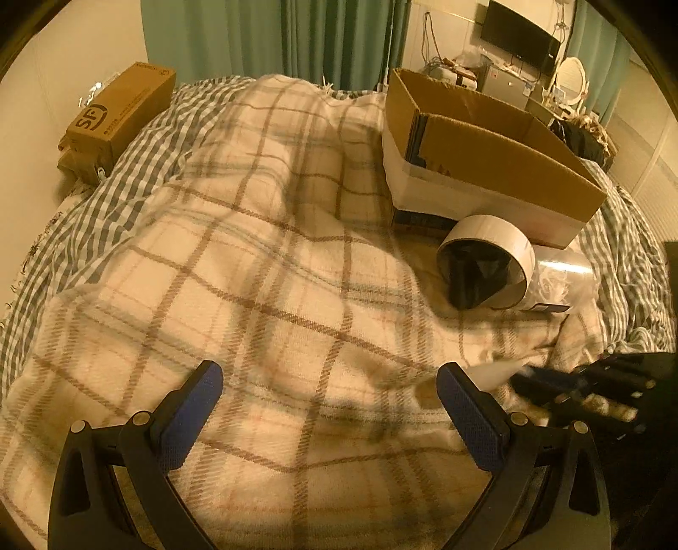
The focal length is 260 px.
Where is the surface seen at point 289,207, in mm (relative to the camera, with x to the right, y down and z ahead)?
(-34, -71, 215)

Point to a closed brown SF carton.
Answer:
(114,114)

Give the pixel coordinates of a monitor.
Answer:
(521,36)

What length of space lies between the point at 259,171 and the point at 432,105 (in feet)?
0.77

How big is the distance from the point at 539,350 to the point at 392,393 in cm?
15.8

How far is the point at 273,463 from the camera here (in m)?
0.11

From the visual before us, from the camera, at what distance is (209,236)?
152 mm

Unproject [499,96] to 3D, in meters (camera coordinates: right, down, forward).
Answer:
(1.208, -1.371, 1.151)

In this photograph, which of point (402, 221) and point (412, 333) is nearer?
point (412, 333)

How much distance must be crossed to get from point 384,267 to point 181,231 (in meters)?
0.14

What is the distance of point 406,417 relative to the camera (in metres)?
0.15

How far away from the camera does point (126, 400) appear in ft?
0.29

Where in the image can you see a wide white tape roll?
(487,262)

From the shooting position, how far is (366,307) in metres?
0.18

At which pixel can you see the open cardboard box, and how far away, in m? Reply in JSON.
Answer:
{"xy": [504, 165], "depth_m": 0.140}

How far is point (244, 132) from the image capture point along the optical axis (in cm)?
24.4

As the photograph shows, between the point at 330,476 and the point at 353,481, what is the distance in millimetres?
11

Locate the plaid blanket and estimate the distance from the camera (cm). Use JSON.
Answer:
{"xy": [271, 262], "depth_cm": 16.1}

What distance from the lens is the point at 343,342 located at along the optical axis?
14.9cm

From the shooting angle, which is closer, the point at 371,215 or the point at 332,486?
the point at 332,486

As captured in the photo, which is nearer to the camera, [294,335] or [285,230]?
[294,335]

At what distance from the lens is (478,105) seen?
0.766 ft
